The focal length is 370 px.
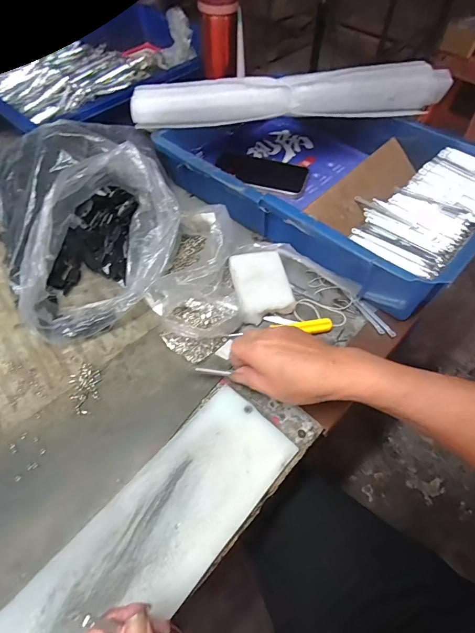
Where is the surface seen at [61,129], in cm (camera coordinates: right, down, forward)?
(-20.5, -21.8, 42.7)

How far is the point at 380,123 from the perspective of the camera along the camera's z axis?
53.4cm

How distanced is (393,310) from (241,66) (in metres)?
1.758

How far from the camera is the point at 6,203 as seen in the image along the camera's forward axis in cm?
43.4

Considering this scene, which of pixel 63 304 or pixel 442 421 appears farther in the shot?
pixel 63 304

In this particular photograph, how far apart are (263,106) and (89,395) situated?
0.425 meters

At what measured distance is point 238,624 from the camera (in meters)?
0.774

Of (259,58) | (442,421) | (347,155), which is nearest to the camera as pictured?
(442,421)

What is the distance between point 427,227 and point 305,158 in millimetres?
239

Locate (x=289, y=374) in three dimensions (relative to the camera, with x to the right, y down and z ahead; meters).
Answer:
(0.044, 0.049, 0.310)

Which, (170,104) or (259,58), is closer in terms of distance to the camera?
(170,104)

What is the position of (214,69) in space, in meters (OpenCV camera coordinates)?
(-0.037, -0.394, 0.586)

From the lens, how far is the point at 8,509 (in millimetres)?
309

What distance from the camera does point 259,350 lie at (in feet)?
1.044

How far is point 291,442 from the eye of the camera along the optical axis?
13.11 inches

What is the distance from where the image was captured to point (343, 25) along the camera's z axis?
5.705ft

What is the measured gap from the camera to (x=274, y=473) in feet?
1.050

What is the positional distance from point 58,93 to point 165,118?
186mm

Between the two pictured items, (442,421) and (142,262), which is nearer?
(442,421)

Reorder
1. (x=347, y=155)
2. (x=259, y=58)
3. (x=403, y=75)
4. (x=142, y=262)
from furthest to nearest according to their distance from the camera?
1. (x=259, y=58)
2. (x=347, y=155)
3. (x=403, y=75)
4. (x=142, y=262)

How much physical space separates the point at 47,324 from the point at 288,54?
2.158m

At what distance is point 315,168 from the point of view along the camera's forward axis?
22.57 inches

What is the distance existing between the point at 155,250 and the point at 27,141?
0.741 ft
